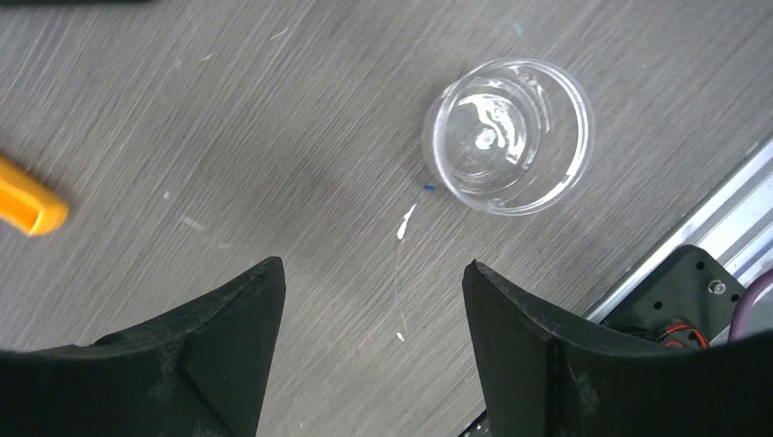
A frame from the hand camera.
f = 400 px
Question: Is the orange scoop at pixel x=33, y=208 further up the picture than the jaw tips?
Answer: Yes.

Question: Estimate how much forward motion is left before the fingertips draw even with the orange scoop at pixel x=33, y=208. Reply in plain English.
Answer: Measured along the approach axis, the fingertips are short of the orange scoop at pixel x=33, y=208 by 7.9 centimeters.

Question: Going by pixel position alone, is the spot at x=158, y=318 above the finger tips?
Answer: No.

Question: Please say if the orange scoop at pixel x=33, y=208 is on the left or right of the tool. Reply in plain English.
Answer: From the hand's current position, the orange scoop at pixel x=33, y=208 is to the left.

